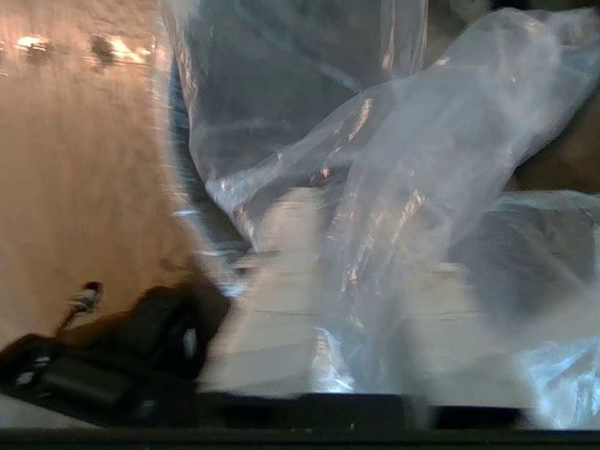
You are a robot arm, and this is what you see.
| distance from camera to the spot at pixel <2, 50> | 54.4 centimetres |
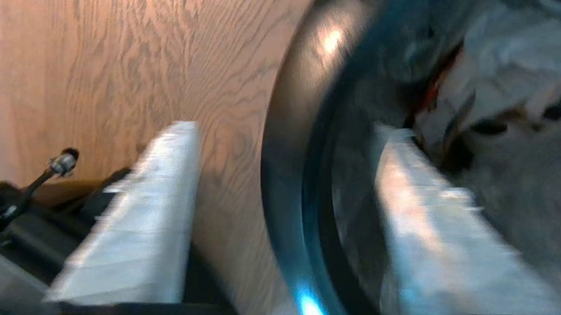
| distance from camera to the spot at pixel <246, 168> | 50.4 centimetres |
